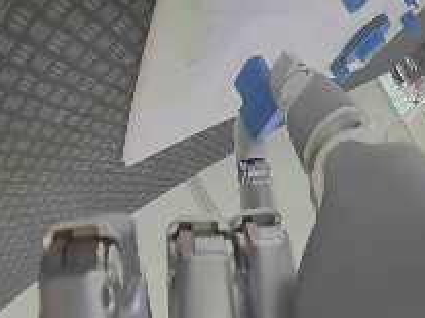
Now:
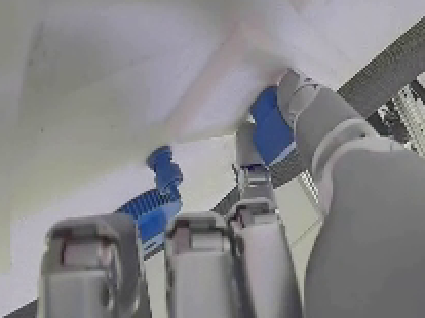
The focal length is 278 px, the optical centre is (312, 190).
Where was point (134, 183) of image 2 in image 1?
[383, 1]
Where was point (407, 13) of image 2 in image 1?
out of view
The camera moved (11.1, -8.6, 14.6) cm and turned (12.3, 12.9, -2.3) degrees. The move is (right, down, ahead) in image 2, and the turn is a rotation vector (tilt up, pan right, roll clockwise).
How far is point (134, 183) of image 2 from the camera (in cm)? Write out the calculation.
Same point in image 1: (383, 1)
Lens distortion: too large to triangulate
Depth: about 13.1 cm
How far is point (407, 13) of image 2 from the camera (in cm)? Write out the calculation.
Same point in image 1: out of view, so can't triangulate
Depth: about 16.4 cm
